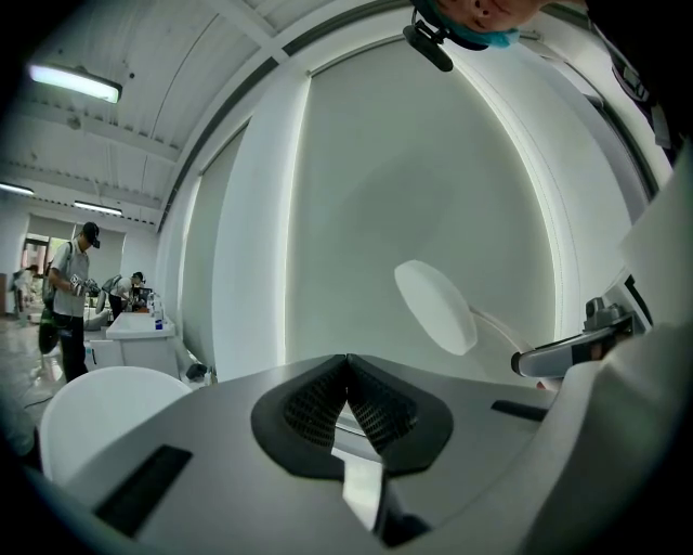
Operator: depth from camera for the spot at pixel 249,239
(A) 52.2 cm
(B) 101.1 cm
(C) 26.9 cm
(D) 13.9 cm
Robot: A
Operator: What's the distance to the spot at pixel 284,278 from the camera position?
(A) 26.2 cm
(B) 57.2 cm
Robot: B
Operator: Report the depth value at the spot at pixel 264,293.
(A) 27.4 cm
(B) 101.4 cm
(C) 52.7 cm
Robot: C
